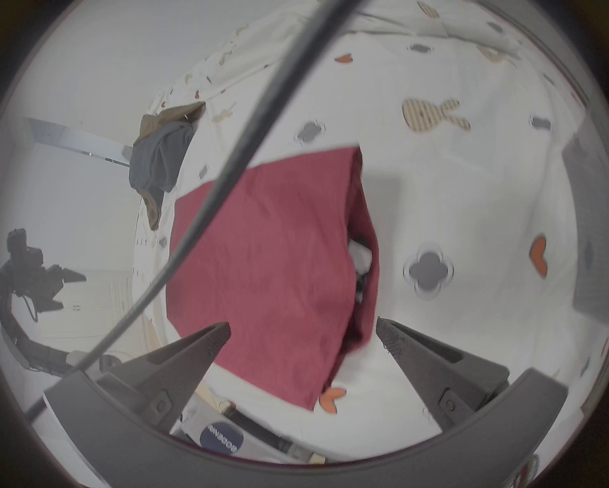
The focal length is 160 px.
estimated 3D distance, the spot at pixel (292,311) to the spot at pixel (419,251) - 13 cm
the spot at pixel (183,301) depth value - 21 cm
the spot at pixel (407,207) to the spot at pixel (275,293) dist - 15 cm
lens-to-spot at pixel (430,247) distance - 13 cm
